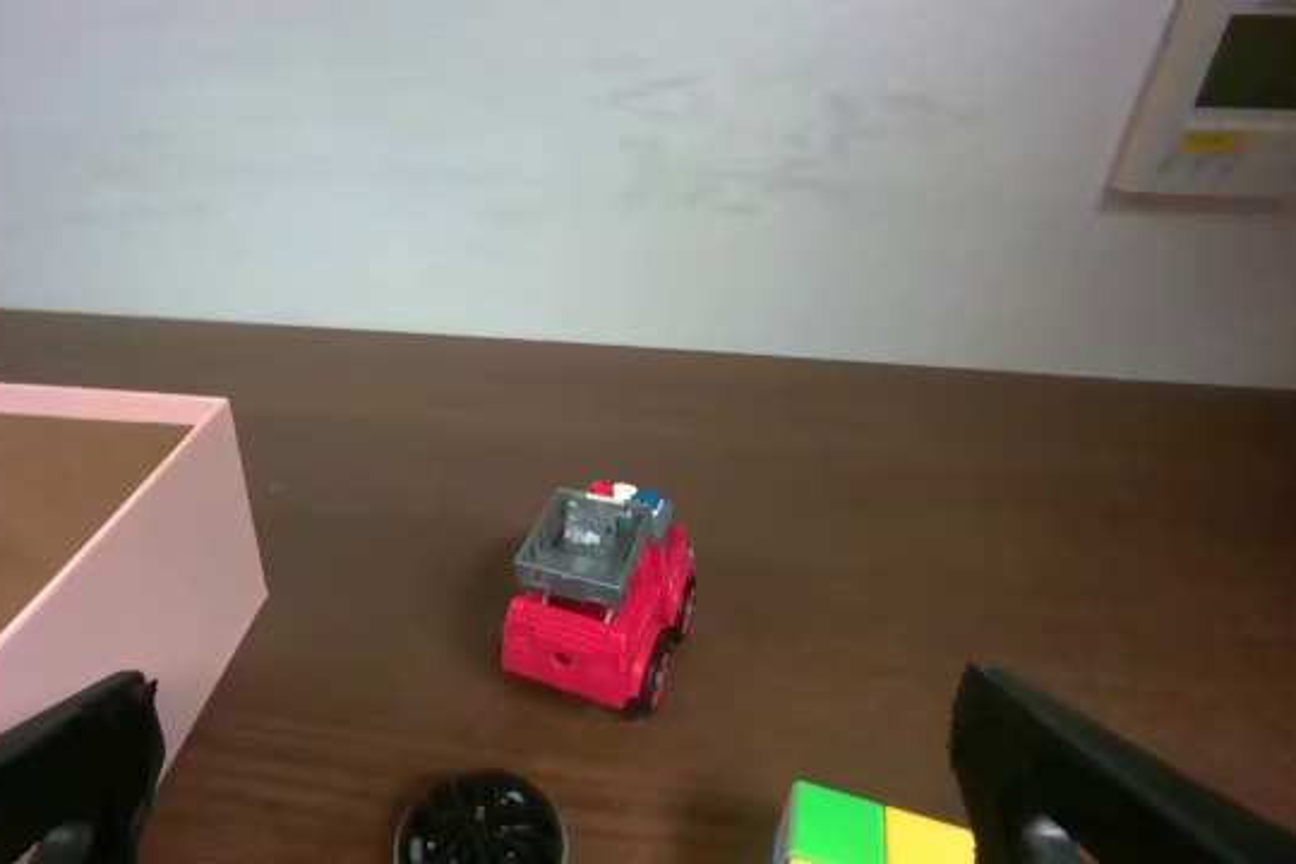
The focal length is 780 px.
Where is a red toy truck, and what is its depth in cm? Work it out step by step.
Location: (598, 615)
Opposite edges: (564, 689), (641, 492)
Apparent size = √((641 - 564)² + (689 - 492)²) = 212 px
Physical size ≈ 8.0 cm
Depth = focal length × physical size / apparent size = 780 × 8.0 / 212 = 29.4 cm
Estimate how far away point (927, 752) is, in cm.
29.0
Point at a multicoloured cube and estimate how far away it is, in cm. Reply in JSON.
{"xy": [838, 829], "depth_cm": 20.6}
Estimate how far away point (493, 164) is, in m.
0.563
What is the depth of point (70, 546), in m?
0.355
